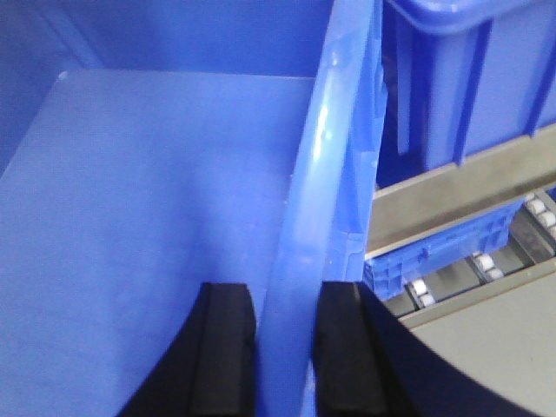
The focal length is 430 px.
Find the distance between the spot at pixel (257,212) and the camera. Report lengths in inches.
12.3
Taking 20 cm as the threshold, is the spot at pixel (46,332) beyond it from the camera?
yes
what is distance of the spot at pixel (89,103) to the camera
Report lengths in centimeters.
39.5
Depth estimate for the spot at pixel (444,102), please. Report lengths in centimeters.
31.1
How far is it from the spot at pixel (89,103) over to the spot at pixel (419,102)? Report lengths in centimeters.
28.7
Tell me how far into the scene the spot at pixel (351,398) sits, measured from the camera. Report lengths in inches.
2.9
